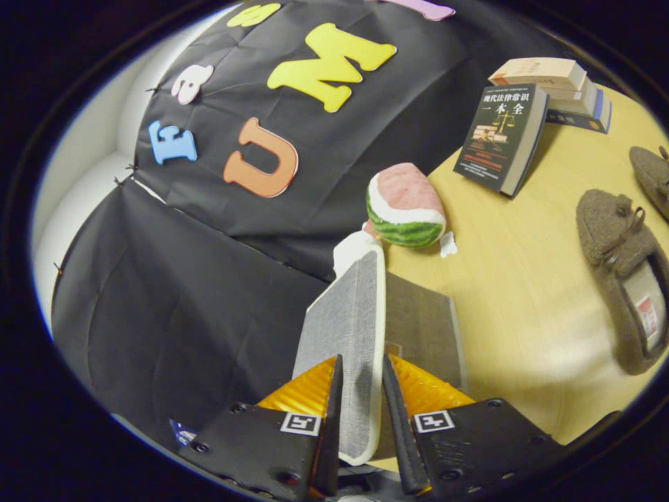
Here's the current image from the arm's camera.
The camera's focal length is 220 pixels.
How far does the camera sit from the dark book @ column 504, row 136?
Options: 26 cm | 12 cm

26 cm

How far does the plush watermelon slice @ column 405, row 206 lie from the point of view of this shot?
Options: 39 cm | 80 cm

39 cm

does the spot at column 500, row 217 sit closer to the lens than the spot at column 542, row 278 does
Options: Yes | No

No

